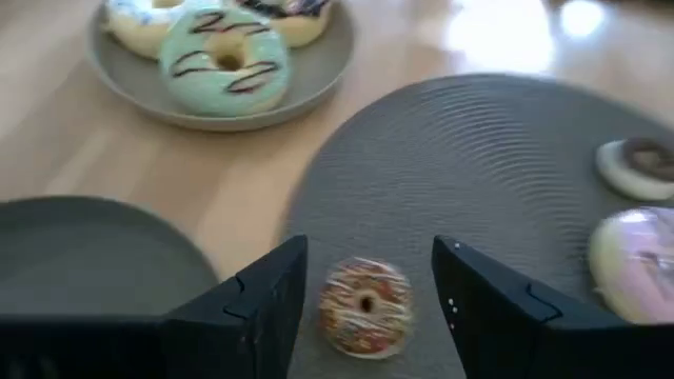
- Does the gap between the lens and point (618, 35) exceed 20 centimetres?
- yes
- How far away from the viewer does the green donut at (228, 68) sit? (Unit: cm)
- Close to 22.8 centimetres.
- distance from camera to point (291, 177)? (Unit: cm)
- Approximately 21.7 centimetres.
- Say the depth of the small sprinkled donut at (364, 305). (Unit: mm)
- I'd say 168 millimetres.
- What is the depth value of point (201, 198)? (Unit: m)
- Maybe 0.203 metres.
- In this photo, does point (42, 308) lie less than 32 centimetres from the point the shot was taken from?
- yes
